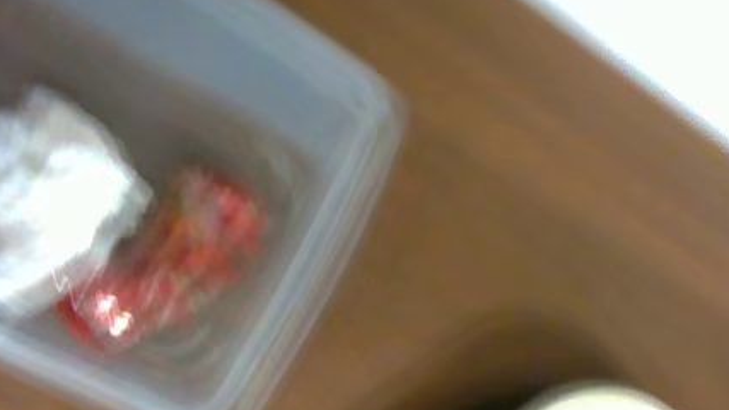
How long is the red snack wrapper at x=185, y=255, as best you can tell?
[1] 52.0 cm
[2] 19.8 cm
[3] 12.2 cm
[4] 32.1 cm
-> 3
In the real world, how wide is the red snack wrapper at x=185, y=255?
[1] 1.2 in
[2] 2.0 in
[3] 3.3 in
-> 2
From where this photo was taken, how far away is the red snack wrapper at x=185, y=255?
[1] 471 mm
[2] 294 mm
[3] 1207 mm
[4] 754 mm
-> 2
